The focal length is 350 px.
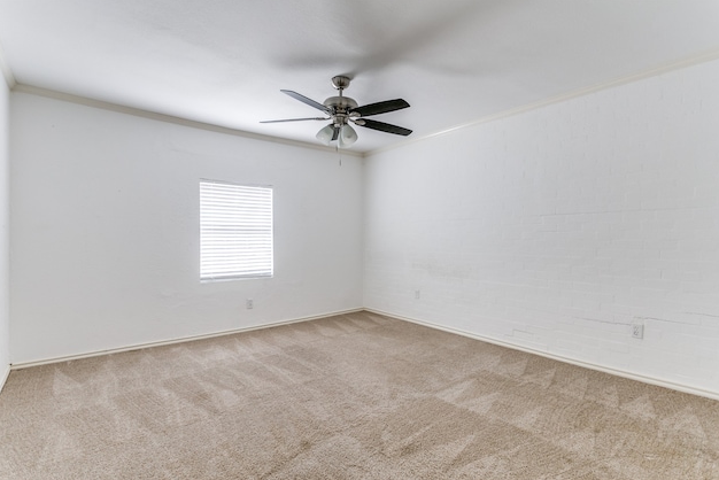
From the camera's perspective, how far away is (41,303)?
11.1 feet

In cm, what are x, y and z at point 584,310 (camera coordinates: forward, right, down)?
(334, 217, 68)

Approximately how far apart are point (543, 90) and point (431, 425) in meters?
3.12

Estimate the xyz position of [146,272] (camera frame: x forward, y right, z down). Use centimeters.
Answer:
(392, -238, 37)

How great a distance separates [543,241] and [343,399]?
2587 mm

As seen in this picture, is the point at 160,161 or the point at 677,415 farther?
the point at 160,161

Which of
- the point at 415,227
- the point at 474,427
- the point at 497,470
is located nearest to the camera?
the point at 497,470

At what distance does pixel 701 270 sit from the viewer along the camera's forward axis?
8.91 feet

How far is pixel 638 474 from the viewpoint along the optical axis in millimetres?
1823

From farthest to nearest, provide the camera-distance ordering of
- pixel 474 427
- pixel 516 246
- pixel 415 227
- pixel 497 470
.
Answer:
1. pixel 415 227
2. pixel 516 246
3. pixel 474 427
4. pixel 497 470

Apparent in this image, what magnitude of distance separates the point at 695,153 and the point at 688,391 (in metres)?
1.88

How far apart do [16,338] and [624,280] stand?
558cm

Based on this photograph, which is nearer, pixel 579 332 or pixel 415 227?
pixel 579 332

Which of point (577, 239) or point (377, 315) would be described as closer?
point (577, 239)

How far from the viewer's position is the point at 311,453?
2.02 meters

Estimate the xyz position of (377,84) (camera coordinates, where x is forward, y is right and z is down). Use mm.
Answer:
(3174, 164, -1419)

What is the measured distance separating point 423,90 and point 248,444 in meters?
3.19

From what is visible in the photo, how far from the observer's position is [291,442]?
2120 millimetres

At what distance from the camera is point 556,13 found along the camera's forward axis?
2166mm

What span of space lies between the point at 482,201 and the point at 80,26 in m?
3.98

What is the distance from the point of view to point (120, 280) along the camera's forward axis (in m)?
3.76

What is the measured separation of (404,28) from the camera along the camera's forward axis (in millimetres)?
2326

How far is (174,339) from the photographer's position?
161 inches
